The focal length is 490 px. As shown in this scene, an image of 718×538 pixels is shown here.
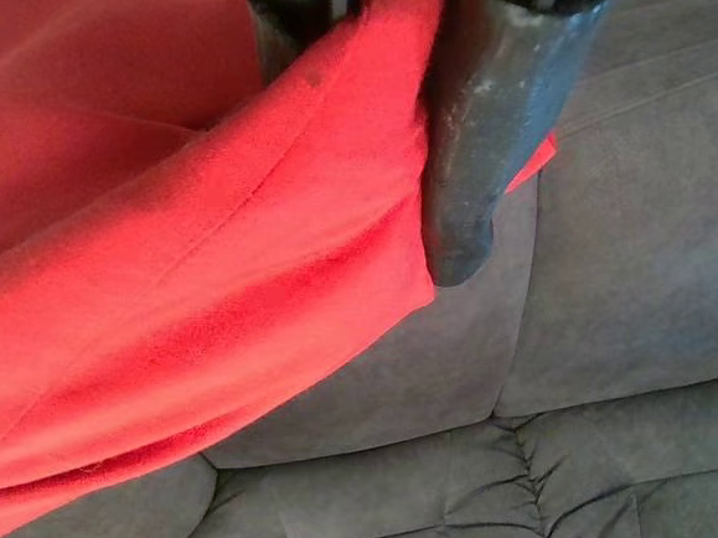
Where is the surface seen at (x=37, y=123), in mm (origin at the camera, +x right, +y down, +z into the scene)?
(-63, -28, 93)

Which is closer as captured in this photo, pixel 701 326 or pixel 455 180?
pixel 455 180

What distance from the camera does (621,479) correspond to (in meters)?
0.767

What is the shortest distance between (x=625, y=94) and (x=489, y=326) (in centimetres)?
28.2

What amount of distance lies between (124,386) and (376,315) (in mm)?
41

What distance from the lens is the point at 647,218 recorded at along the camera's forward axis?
505mm

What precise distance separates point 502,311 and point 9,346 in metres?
0.558

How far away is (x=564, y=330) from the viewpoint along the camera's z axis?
0.615m

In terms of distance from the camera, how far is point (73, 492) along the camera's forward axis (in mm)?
102

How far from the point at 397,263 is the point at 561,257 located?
504mm

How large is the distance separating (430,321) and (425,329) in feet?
0.040

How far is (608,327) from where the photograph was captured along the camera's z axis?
2.021ft

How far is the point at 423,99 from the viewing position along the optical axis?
0.189 feet

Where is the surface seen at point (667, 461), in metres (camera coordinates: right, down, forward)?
(0.477, 0.299, 0.762)

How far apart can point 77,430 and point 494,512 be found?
823 mm

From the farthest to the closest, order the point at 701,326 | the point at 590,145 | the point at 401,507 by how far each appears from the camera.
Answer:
1. the point at 401,507
2. the point at 701,326
3. the point at 590,145

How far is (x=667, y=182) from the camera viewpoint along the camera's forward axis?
0.487m

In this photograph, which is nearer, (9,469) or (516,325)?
(9,469)

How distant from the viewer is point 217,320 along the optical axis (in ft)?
0.229

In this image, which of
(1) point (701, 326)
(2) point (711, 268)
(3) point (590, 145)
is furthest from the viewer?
(1) point (701, 326)

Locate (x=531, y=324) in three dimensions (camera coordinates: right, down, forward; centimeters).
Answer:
(21.1, 6.8, 60.7)

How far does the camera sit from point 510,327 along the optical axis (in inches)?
23.78

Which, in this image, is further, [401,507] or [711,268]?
[401,507]
